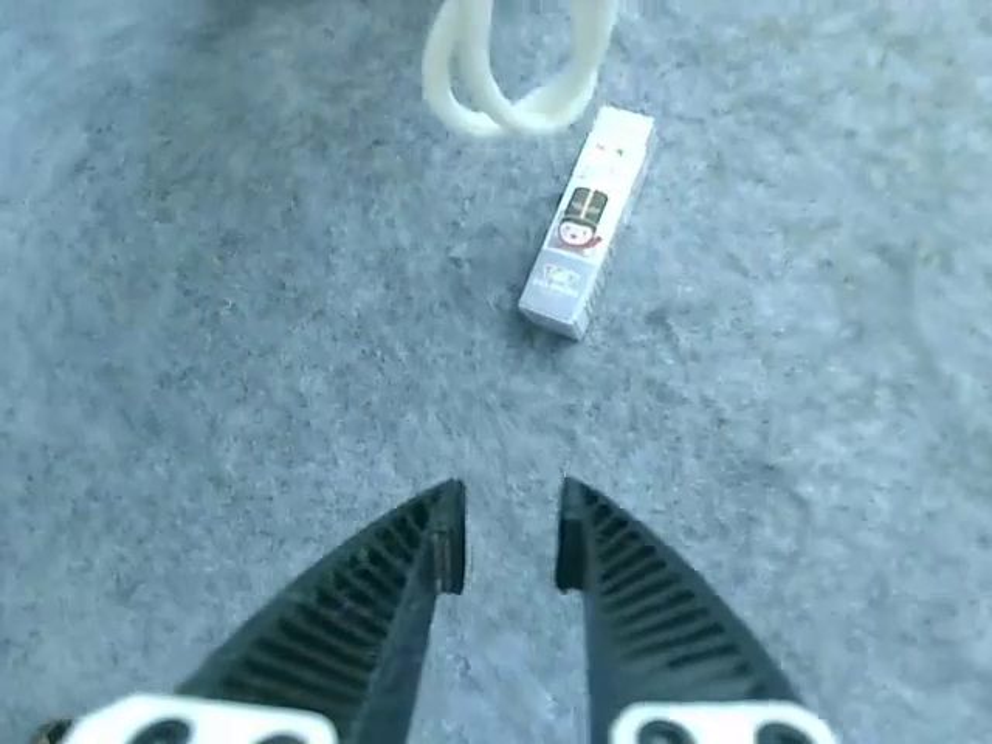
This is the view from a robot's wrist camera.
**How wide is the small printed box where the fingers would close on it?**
about 1.7cm

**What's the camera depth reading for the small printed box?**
about 18.1cm

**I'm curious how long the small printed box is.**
about 6.1cm

